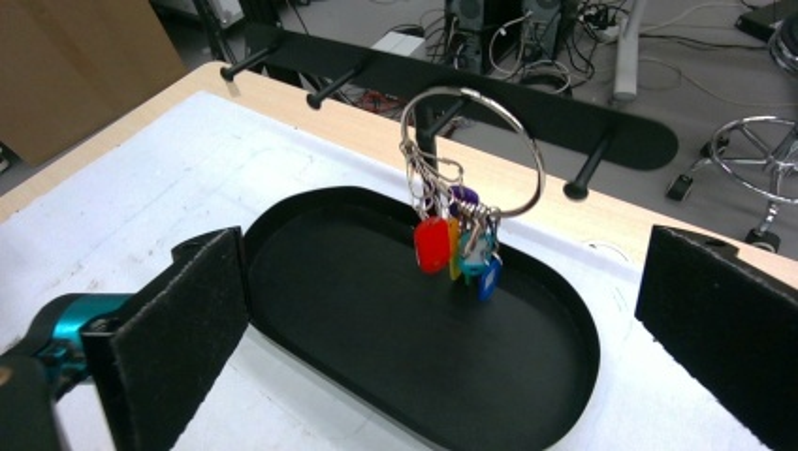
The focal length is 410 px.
<question>How wide is the red tag, for grasping purposes?</question>
<answer>2.2 cm.</answer>
<question>How far into the scene is the tray, counting from the camera?</question>
<answer>29.7 cm.</answer>
